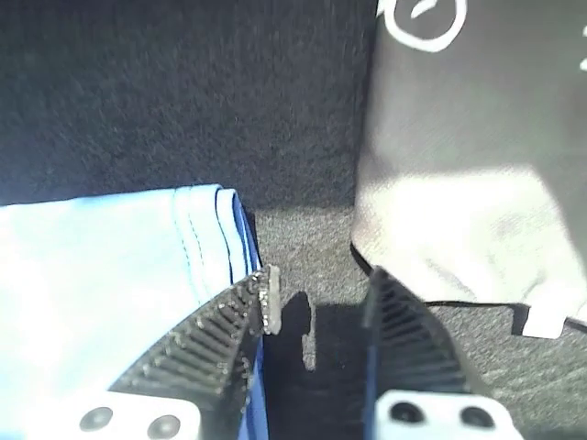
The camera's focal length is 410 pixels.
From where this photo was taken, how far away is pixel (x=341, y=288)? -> About 18.5cm
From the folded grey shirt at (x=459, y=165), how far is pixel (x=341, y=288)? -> About 7.3cm
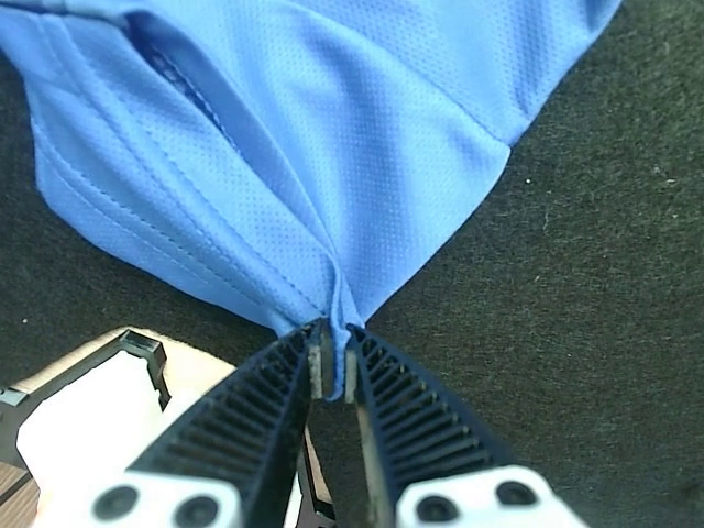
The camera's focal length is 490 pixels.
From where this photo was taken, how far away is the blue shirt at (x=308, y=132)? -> About 13.8cm
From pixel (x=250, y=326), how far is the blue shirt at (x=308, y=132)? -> About 7.0cm
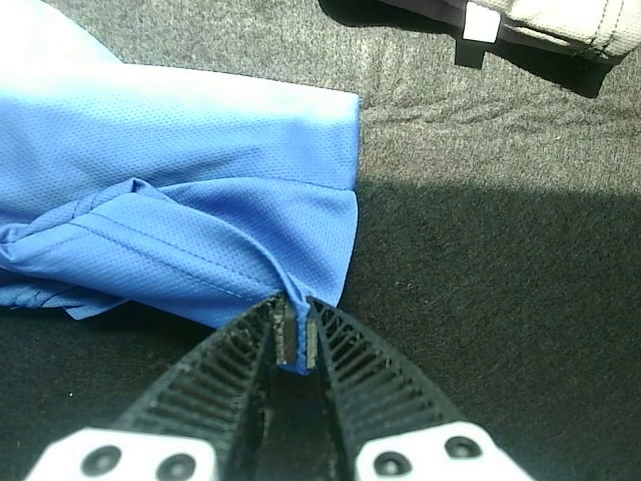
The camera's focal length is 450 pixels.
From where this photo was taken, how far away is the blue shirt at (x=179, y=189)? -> About 16.0cm
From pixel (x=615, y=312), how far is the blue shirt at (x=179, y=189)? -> About 20.4cm
